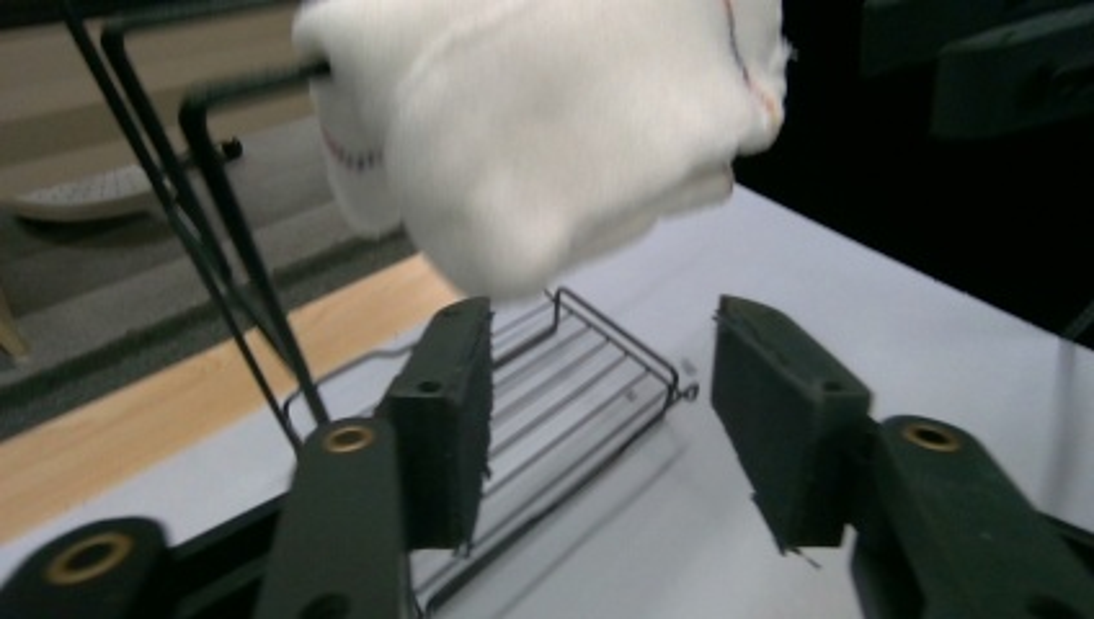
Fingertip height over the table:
22.2 cm.
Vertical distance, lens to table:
30.4 cm.
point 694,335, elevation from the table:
0.0 cm.
